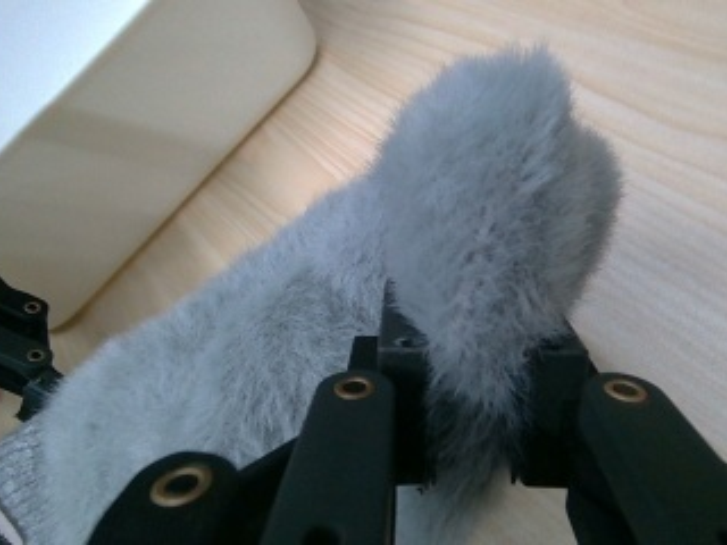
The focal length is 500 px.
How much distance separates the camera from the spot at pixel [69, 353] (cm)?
31.0cm
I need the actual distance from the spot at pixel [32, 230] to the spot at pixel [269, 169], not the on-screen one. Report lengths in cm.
12.3cm
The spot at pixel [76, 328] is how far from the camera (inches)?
12.5in
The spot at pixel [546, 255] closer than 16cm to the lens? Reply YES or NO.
YES
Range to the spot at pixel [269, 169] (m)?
0.299m
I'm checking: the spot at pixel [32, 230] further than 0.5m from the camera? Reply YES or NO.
NO
